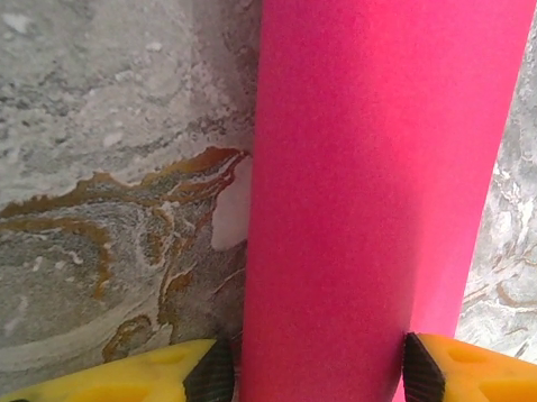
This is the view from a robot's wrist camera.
<question>What planar move lines the claw up with the paper @ (381, 146), no forward motion? [cm]</question>
<answer>Move 1.1 centimeters to the right and 4.6 centimeters up to align with the paper @ (381, 146).</answer>
